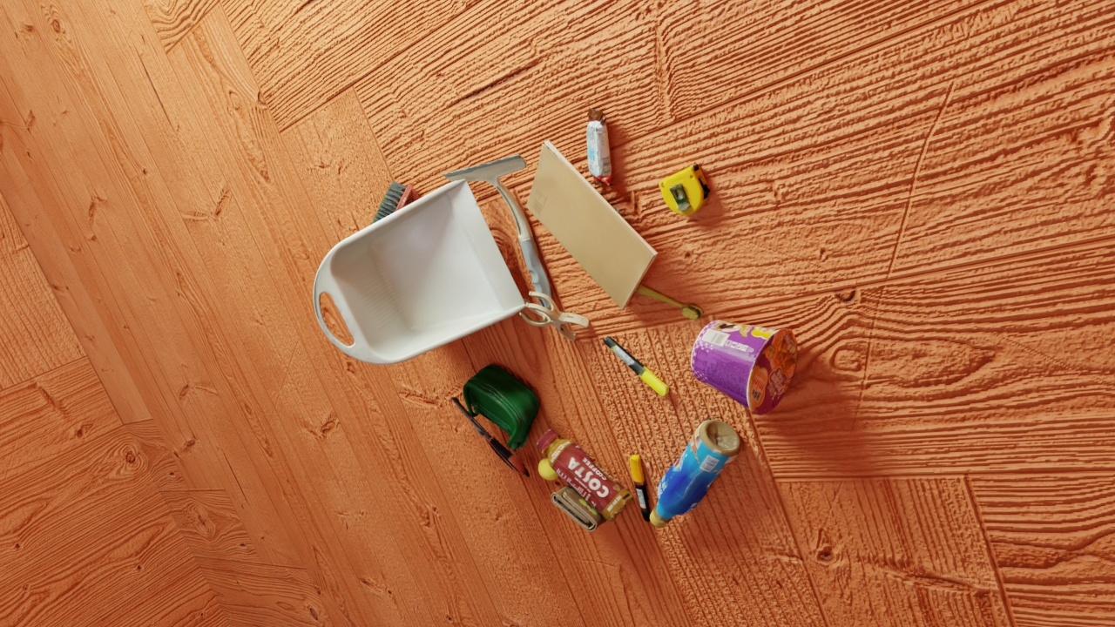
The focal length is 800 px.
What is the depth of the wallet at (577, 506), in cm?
129.7
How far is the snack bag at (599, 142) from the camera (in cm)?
105.3
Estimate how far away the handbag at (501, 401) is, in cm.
135.2
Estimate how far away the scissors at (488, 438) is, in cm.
135.4
